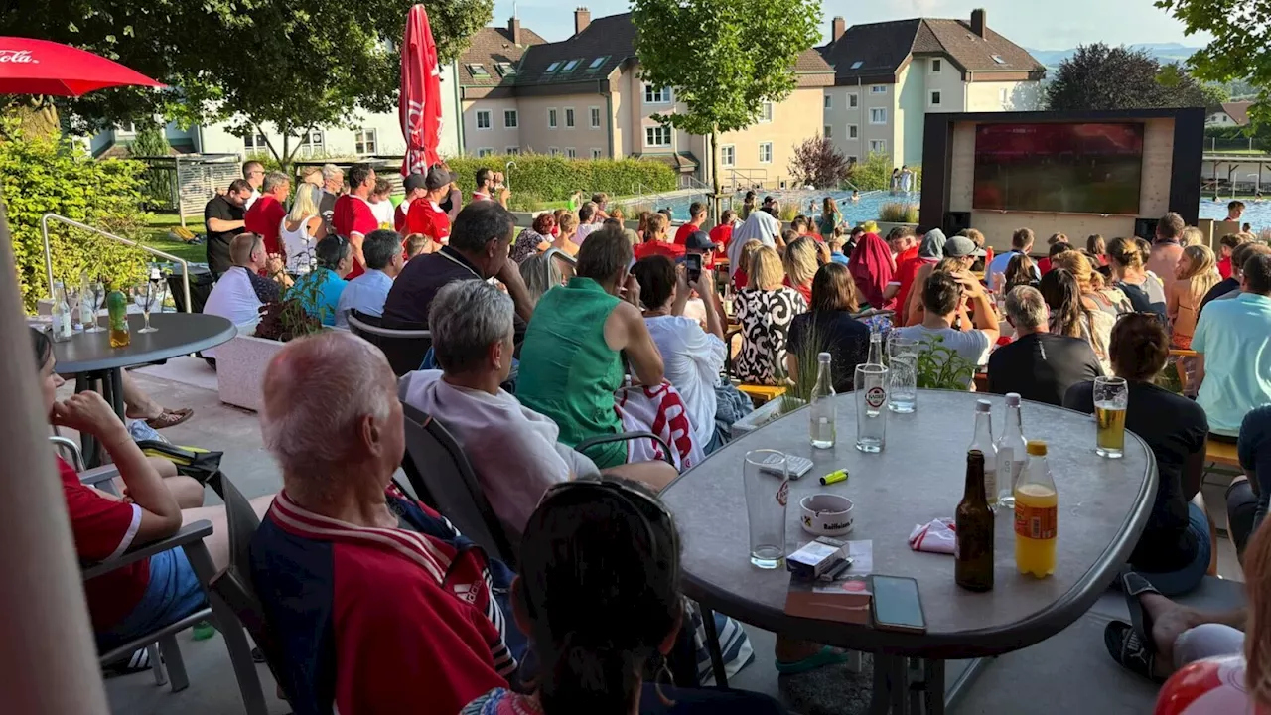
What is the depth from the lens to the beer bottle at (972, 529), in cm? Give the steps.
Edges: (974, 449), (974, 592)
Physical span across the view ≈ 30.0 cm
Span in pixels = 592 − 449 = 143 px
Focal length ≈ 1030 px
Distance = focal length × physical span ÷ span in pixels = 1030 × 30.0 ÷ 143 = 216.1 cm
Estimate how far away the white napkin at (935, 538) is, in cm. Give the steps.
Edges: (908, 537), (956, 537)
Physical span across the view ≈ 11.1 cm
Span in pixels = 956 − 908 = 48 px
Distance = focal length × physical span ÷ span in pixels = 1030 × 11.1 ÷ 48 = 238.2 cm
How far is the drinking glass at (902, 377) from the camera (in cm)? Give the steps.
Edges: (897, 331), (897, 413)
Physical span across the view ≈ 28.1 cm
Span in pixels = 413 − 331 = 82 px
Distance = focal length × physical span ÷ span in pixels = 1030 × 28.1 ÷ 82 = 353.0 cm
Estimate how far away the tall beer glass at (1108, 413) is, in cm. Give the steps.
Edges: (1110, 377), (1110, 458)
Physical span across the view ≈ 23.2 cm
Span in pixels = 458 − 377 = 81 px
Distance = focal length × physical span ÷ span in pixels = 1030 × 23.2 ÷ 81 = 295.0 cm
